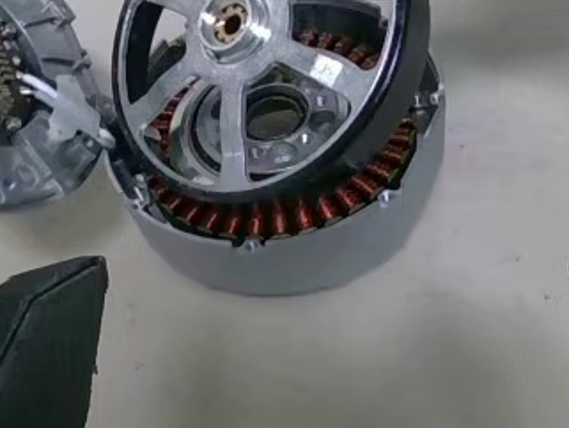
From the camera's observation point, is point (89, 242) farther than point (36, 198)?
Yes

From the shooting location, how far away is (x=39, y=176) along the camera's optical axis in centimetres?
14.2

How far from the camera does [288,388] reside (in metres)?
0.16

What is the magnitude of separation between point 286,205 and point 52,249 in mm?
71

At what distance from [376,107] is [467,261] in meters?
0.05

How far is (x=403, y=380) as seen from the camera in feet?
0.51

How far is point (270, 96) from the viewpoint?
0.16 m

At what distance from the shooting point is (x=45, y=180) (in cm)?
14.3

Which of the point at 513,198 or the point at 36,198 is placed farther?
the point at 513,198

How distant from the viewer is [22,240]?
0.19 metres

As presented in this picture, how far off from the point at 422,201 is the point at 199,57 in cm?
6.4

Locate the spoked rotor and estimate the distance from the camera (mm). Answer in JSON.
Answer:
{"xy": [263, 29], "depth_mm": 156}

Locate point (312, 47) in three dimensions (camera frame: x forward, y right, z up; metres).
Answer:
(0.163, 0.007, 0.039)

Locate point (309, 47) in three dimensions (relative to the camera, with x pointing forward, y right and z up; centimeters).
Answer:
(15.3, 0.5, 3.6)

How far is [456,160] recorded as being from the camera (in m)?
0.19

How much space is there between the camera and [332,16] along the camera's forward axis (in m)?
0.17

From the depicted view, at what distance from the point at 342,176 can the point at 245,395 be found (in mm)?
53
